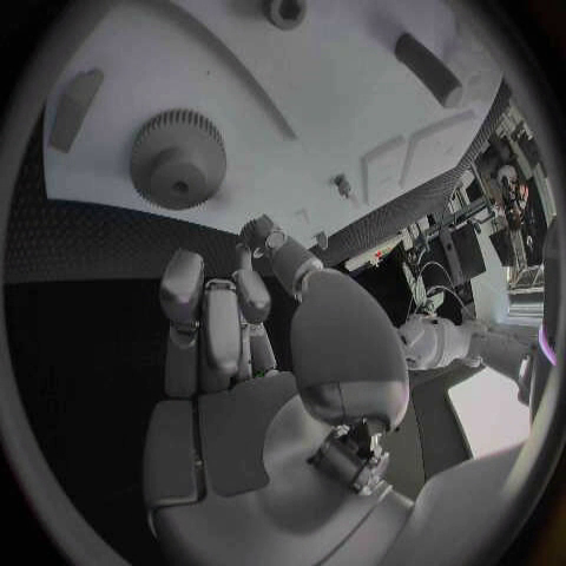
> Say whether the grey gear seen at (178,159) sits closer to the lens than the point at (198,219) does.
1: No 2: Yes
2
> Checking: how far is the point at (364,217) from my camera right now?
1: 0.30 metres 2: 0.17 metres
1
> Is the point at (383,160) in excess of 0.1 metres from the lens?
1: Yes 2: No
1
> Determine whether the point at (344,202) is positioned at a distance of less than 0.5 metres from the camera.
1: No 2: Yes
2
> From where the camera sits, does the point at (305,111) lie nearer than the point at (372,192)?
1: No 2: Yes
2
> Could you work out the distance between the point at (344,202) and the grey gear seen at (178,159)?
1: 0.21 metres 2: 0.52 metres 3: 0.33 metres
1
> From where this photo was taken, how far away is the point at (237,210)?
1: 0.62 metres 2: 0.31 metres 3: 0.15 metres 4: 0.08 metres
3
